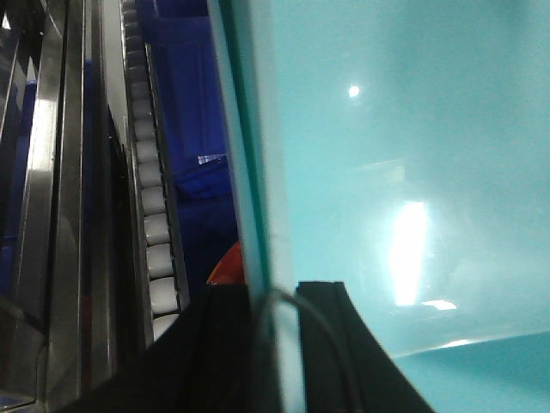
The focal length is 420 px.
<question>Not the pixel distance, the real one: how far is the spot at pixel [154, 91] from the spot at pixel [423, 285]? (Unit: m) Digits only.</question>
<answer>0.429</answer>
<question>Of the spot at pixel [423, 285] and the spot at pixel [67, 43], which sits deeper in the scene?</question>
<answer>spot at pixel [67, 43]</answer>
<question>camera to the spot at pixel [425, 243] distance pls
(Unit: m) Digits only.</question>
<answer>0.206</answer>
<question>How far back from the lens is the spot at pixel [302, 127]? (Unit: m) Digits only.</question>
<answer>0.197</answer>
